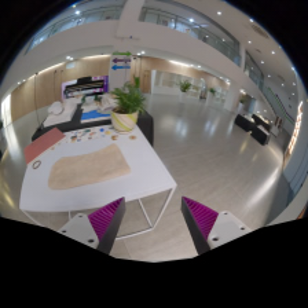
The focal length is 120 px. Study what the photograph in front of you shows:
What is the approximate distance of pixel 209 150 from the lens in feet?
7.619

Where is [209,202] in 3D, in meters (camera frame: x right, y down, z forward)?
(0.722, 0.641, 1.354)

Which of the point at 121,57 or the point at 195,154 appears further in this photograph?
the point at 121,57

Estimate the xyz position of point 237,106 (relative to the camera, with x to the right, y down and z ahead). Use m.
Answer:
(5.362, -3.037, 5.936)

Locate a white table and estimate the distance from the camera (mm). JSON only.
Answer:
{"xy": [138, 186], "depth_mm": 473}

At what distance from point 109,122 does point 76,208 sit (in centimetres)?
76.9

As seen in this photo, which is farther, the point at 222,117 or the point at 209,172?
the point at 222,117

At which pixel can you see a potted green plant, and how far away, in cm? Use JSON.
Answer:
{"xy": [127, 105], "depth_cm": 65.1}

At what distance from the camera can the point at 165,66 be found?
5.012m

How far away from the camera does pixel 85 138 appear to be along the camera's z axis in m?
0.678

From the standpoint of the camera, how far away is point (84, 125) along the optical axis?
0.864 meters

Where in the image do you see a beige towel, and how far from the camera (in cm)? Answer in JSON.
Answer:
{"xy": [90, 169], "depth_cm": 46.8}

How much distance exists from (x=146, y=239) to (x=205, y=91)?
8326 mm

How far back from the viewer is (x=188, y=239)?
3.128 ft

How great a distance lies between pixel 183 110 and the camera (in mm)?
4181

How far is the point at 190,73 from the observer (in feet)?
18.456

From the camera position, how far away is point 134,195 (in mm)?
438

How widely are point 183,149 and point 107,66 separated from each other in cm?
495.1

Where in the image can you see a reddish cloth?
(43, 142)

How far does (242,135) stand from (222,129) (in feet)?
3.699

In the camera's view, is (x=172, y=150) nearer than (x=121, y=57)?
Yes

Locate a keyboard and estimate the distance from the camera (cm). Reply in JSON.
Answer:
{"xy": [85, 87], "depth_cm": 289.5}
